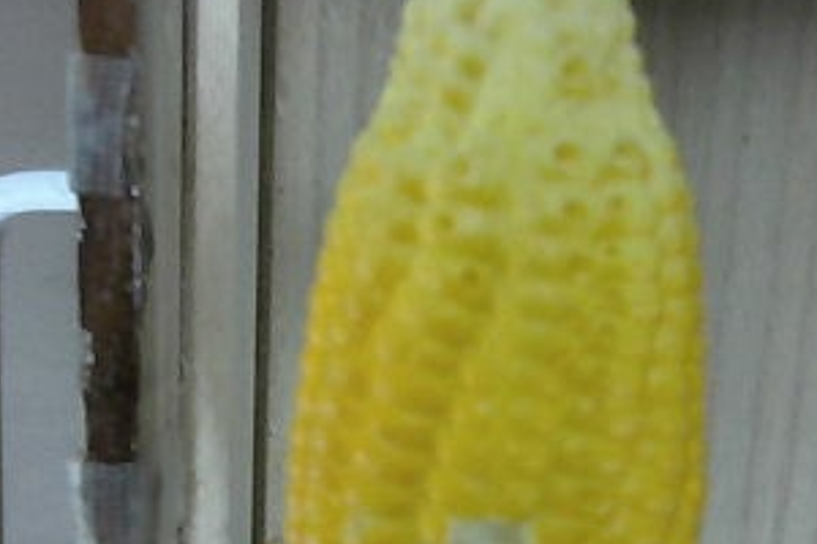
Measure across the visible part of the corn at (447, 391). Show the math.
True span ≈ 4.0 cm
Opposite edges: (300, 380), (702, 411)
Span in pixels = √((702 − 300)² + (411 − 380)²) = 403 px
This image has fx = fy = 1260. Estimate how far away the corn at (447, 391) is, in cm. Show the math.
Distance from the camera = focal length × true span ÷ span in pixels = 1260 × 4.0 ÷ 403 = 12.5 cm
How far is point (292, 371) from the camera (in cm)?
25.9
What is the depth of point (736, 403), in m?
0.261
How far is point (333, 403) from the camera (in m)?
0.124
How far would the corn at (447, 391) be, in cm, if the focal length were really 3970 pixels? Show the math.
Distance from the camera = focal length × true span ÷ span in pixels = 3970 × 4.0 ÷ 403 = 39.4 cm
